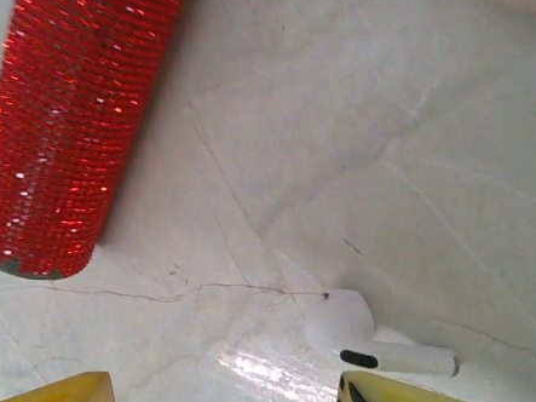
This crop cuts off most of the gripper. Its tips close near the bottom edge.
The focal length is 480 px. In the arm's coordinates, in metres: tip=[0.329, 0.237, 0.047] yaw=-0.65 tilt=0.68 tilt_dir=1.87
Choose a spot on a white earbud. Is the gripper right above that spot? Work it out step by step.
White earbud: pixel (368, 336)
Spot straight below the gripper: (302, 341)
Offset right in the picture ≈ 0.018 m
Offset up in the picture ≈ 0.005 m
Picture right, in the arm's axes = (cos(yaw), sin(yaw)) = (cos(-0.65), sin(-0.65)) = (0.796, -0.605)
Picture up, in the arm's axes = (-sin(yaw), cos(yaw)) = (0.605, 0.796)
Move = offset right × picture right + offset up × picture up = 0.018 × (0.796, -0.605) + 0.005 × (0.605, 0.796) = (0.017, -0.007) m
New position = tip + move = (0.329, 0.237) + (0.017, -0.007) = (0.346, 0.230) m
Distance to move = √(0.017² + (-0.007)²) = 0.018 m
Lined up (within 0.02 m)? 0.018 < 0.02, so yes
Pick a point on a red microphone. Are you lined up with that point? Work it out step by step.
Red microphone: pixel (84, 84)
Spot straight below the gripper: (302, 341)
Offset right in the picture ≈ -0.042 m
Offset up in the picture ≈ 0.066 m
Picture right, in the arm's axes = (cos(yaw), sin(yaw)) = (cos(-0.65), sin(-0.65)) = (0.796, -0.605)
Picture up, in the arm's axes = (-sin(yaw), cos(yaw)) = (0.605, 0.796)
Move = offset right × picture right + offset up × picture up = -0.042 × (0.796, -0.605) + 0.066 × (0.605, 0.796) = (0.006, 0.078) m
New position = tip + move = (0.329, 0.237) + (0.006, 0.078) = (0.335, 0.315) m
Distance to move = √(0.006² + 0.078²) = 0.078 m
Lined up (within 0.02 m)? 0.078 ≥ 0.02, so no
